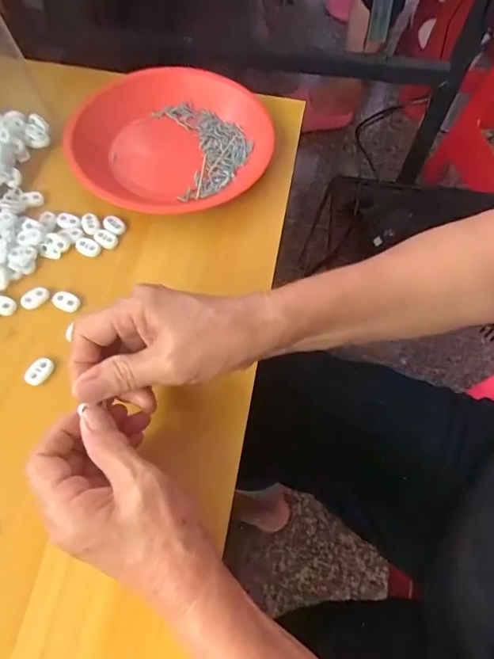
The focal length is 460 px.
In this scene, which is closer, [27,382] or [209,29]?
[27,382]

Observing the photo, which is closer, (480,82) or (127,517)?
(127,517)

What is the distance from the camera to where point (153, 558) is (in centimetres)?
24.5

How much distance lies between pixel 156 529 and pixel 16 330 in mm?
210

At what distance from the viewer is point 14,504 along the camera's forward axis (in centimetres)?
31.1

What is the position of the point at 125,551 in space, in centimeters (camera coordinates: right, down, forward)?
(-6.4, 11.8, 24.4)

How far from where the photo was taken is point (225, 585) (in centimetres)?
25.5

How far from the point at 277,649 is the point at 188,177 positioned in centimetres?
38.2

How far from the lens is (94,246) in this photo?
40.6cm

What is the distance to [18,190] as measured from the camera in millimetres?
429

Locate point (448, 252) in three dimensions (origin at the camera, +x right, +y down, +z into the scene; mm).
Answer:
(142, -55, 325)

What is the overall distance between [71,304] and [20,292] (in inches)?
1.89

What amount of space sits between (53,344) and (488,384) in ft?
1.42

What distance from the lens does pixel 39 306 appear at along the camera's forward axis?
0.38 meters

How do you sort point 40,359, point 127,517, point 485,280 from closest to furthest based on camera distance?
point 127,517 → point 485,280 → point 40,359

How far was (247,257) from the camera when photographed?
0.42 m

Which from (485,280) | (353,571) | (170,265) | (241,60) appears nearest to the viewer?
(485,280)

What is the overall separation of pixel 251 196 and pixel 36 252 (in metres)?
0.20

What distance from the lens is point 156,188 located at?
440mm

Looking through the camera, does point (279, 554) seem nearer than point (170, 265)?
No

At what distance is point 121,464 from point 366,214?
539 mm

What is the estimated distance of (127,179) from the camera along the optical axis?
0.45 meters

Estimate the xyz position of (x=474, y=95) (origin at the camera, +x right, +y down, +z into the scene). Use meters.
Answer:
(0.508, -0.522, 1.028)
